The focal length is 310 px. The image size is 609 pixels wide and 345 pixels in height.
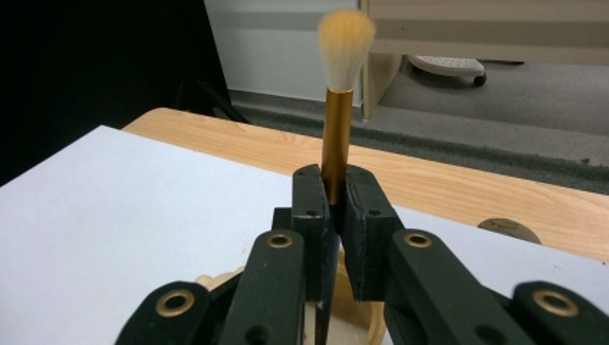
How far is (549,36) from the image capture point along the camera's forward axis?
1019mm

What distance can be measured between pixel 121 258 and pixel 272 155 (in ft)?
0.64

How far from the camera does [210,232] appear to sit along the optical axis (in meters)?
0.29

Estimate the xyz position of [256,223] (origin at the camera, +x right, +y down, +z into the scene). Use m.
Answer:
(-0.044, 0.048, 0.290)

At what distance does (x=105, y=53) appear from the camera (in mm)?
1036

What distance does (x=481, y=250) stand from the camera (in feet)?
0.78

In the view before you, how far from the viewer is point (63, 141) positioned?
0.98 metres

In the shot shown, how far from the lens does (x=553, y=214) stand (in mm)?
276

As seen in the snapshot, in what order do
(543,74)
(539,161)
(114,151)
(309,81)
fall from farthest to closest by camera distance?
1. (543,74)
2. (309,81)
3. (539,161)
4. (114,151)

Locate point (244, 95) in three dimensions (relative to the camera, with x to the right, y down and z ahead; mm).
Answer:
(-324, -422, 1722)

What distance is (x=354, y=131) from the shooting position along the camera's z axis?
1455 millimetres

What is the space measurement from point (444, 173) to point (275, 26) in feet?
4.11

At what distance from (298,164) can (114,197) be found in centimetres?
21.0

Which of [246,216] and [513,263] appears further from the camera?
[246,216]

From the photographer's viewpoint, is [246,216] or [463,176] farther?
[463,176]

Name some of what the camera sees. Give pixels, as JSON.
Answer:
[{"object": "pale bristle tuft", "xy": [345, 52]}]

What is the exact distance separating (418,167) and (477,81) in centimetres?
152.1

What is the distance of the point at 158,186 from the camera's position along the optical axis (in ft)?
1.15
